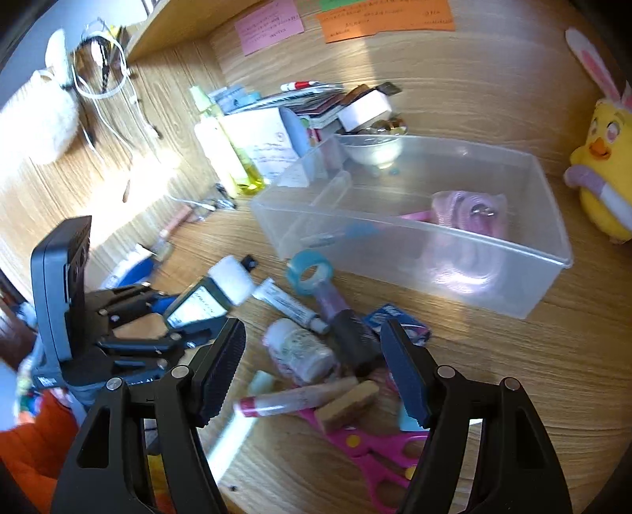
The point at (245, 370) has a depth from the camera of 0.19 m.
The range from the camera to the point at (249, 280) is 0.18 m.
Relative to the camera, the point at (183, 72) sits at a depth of 0.33 m.
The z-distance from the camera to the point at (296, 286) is 0.21 m.
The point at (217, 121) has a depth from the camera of 0.30 m.
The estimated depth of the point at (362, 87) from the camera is 0.28 m.
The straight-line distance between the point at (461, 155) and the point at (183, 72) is 0.51 m.
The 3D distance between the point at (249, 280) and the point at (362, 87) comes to 0.31 m.
